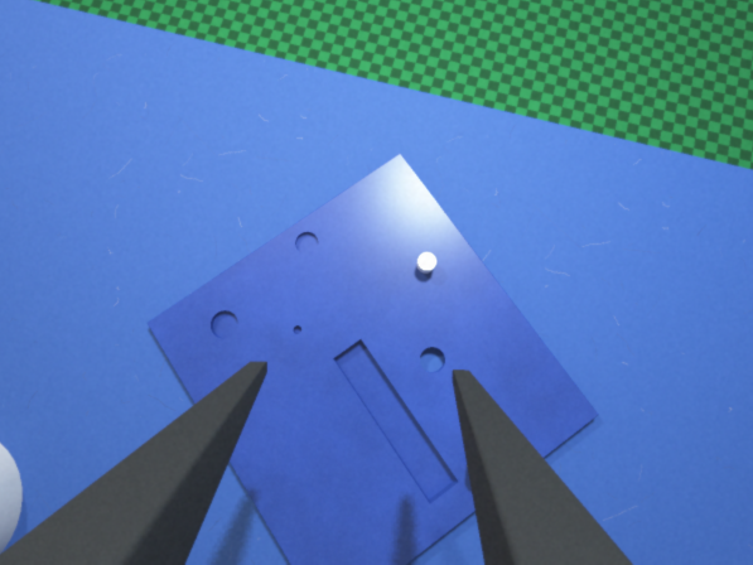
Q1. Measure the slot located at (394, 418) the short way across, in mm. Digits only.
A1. 21

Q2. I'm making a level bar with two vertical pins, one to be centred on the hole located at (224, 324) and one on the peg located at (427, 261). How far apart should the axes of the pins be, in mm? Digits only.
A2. 136

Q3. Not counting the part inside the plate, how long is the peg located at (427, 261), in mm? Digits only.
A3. 12

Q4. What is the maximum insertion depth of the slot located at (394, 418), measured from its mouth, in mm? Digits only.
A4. 7

